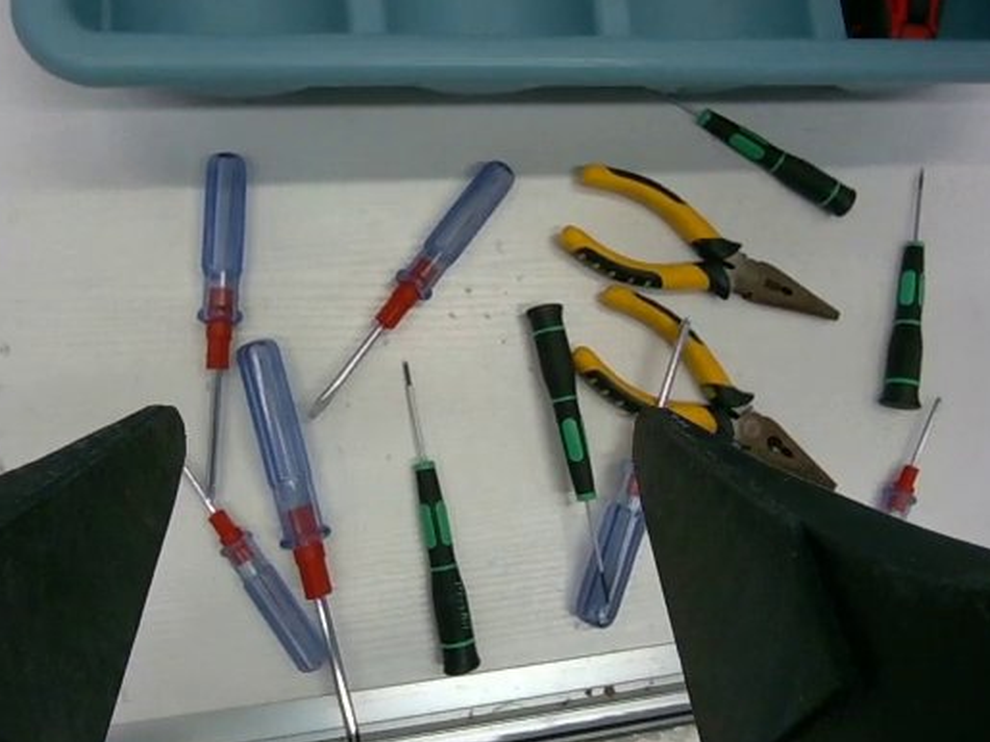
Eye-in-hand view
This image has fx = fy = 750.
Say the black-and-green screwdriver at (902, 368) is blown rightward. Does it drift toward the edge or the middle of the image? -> the edge
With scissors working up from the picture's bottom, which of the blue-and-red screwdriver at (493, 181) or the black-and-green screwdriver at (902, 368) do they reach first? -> the black-and-green screwdriver
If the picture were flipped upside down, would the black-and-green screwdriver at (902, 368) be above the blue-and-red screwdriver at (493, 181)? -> yes
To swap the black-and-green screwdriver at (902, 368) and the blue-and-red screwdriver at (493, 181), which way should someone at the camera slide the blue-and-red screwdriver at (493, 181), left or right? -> right
